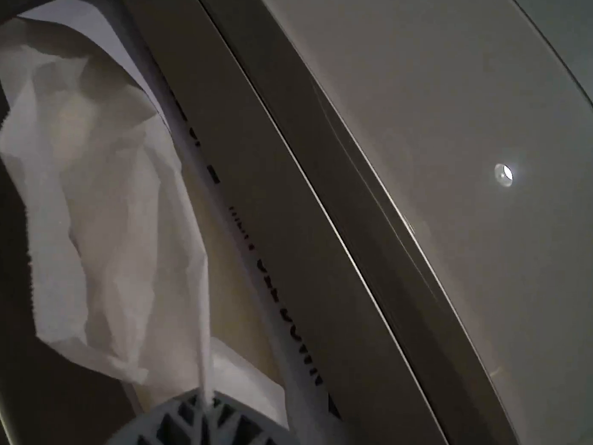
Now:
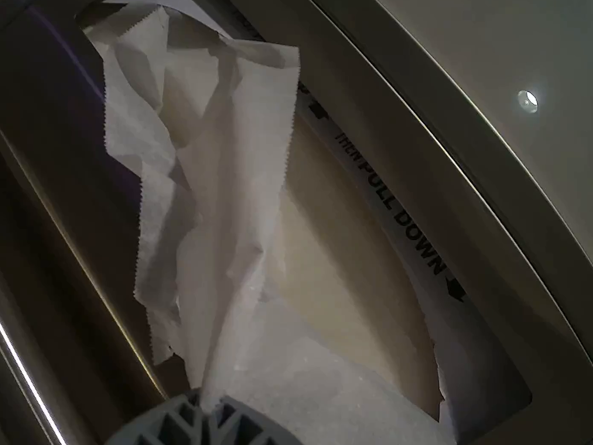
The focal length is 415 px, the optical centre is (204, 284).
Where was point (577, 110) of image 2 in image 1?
[518, 216]
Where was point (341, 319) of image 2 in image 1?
hidden
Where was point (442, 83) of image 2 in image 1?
[358, 167]
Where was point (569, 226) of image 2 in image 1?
[481, 352]
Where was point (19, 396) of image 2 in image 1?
out of view
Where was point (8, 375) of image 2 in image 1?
out of view
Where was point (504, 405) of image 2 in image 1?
out of view
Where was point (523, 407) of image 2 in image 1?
out of view
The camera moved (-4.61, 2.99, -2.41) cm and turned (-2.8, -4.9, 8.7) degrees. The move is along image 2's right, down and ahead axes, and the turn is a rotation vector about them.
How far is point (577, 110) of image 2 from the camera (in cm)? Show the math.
In image 1: (518, 216)
Lens distortion: too large to triangulate
Depth by eye ≈ 17.5 cm
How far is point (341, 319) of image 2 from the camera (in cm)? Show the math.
In image 1: hidden, so can't triangulate
Depth by eye ≈ 20.5 cm
